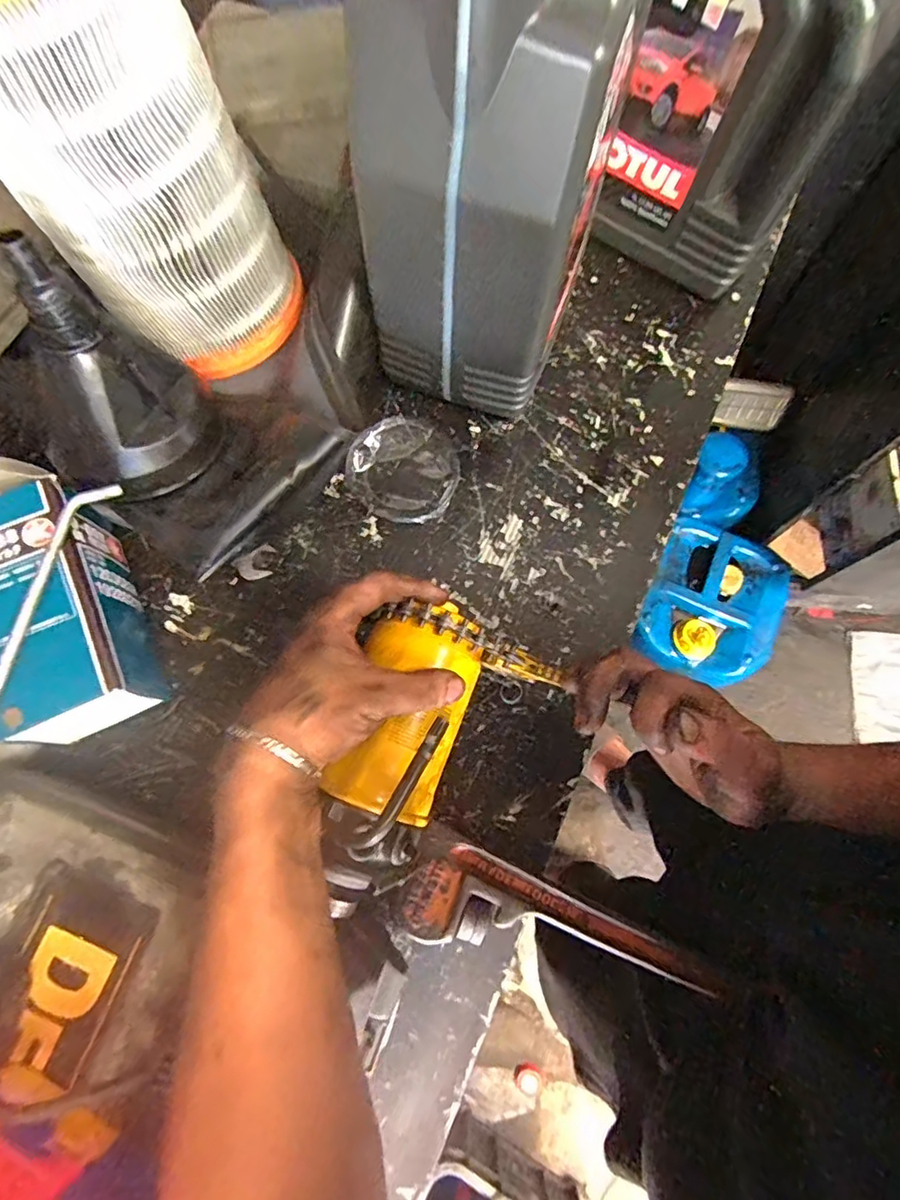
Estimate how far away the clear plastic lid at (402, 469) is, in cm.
49.9
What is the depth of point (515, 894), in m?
0.380
